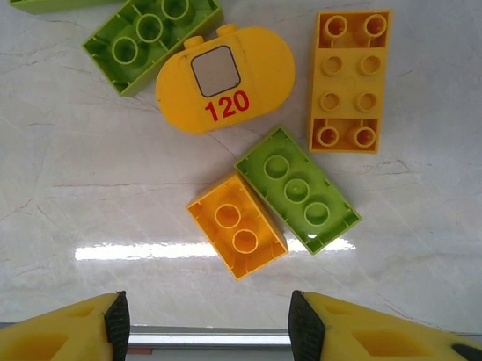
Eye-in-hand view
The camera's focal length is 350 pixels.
<question>Check: the orange lego near column 229, row 213 lies to the left of the end effector? Format: JSON</question>
<answer>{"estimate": false}</answer>
<question>If we only count the gripper's forward direction, how far is the orange lego near column 229, row 213 from the fingertips in centimeters? Format: JSON</question>
<answer>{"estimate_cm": 8.3}</answer>
